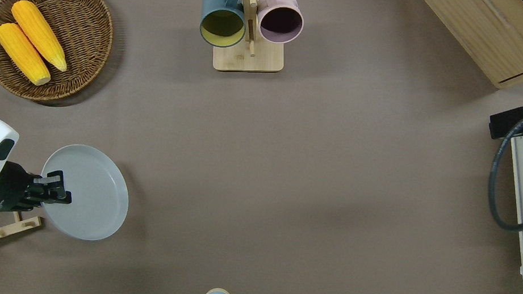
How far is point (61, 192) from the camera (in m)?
0.644
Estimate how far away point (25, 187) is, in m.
0.581
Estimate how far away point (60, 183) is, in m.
0.619
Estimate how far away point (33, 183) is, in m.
0.596
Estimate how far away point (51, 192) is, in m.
0.662
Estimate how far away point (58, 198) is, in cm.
67.6
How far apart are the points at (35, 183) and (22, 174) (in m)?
0.024
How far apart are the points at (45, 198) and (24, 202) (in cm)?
3.0
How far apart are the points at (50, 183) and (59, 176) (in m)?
0.016
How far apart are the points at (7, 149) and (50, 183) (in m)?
0.103
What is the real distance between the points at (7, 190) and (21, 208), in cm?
12.0
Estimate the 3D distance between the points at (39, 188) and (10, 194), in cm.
4.9
